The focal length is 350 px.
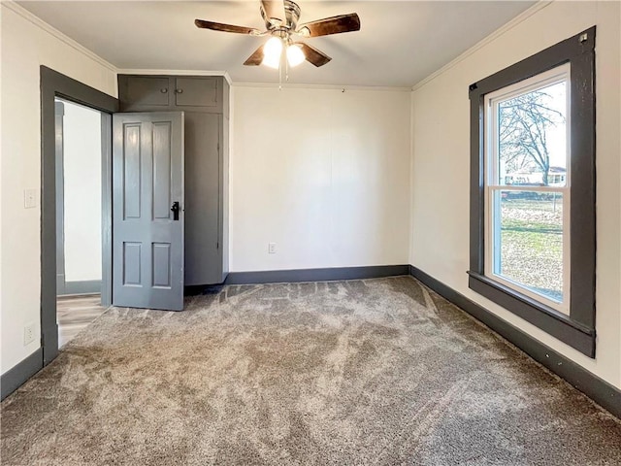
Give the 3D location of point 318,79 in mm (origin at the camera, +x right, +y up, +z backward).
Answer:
(96, 1792, -4113)

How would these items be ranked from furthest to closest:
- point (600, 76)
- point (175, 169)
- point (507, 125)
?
point (175, 169) → point (507, 125) → point (600, 76)

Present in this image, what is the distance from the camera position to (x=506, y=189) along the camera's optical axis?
2.94m

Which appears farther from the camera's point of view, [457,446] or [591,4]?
[591,4]

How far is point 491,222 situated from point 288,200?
2.33m

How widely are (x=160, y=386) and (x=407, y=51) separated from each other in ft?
11.0

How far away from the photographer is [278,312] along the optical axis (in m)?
3.52

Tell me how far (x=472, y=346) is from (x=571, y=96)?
1841mm

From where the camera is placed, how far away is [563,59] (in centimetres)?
222

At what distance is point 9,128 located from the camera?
7.18 ft

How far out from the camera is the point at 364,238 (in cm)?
467

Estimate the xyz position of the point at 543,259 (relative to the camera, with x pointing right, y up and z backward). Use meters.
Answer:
(1.69, -0.19, -2.55)

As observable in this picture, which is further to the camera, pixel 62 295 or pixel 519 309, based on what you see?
pixel 62 295

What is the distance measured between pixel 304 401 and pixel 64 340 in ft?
6.97

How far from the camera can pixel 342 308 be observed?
11.9 ft

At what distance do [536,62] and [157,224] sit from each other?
3461 millimetres

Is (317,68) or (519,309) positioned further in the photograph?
(317,68)

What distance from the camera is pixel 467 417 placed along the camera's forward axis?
189 centimetres

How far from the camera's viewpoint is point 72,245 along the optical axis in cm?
412

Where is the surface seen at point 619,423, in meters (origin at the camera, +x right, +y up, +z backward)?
(1.61, -0.99, -1.84)

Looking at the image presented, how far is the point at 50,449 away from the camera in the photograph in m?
1.66

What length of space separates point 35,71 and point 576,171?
3.59 m

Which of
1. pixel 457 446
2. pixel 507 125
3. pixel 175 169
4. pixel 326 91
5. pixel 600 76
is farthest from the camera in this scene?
pixel 326 91
